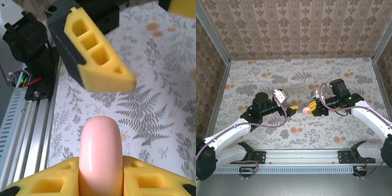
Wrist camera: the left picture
How far from the camera would you say the charging case @ (101, 158) is?
[a] 2.9 in
[b] 0.8 in
[c] 1.6 in
[a]
How far from the camera would you say the surface at (47, 67) is?
[a] 17.6 in
[b] 11.7 in
[c] 5.2 in
[d] 7.8 in
[a]
How far from the camera would you say the surface at (141, 124) is?
[a] 12.7 in
[b] 6.9 in
[a]
How far from the camera would you say the surface at (180, 77) is?
[a] 14.5 in
[b] 23.1 in
[a]
How far from the camera would you say the surface at (177, 53) is?
[a] 7.8 in
[b] 1.8 in
[c] 16.2 in
[d] 3.8 in
[c]
How far from the camera would you say the surface at (38, 153) is?
[a] 28.3 in
[b] 13.4 in
[b]
What distance is the surface at (167, 117) from the camera at?
[a] 12.6 in
[b] 19.9 in
[c] 31.4 in
[a]
Please tell me the depth of the surface at (128, 132) as seen from the camera.
[a] 12.6 in
[b] 26.3 in
[a]
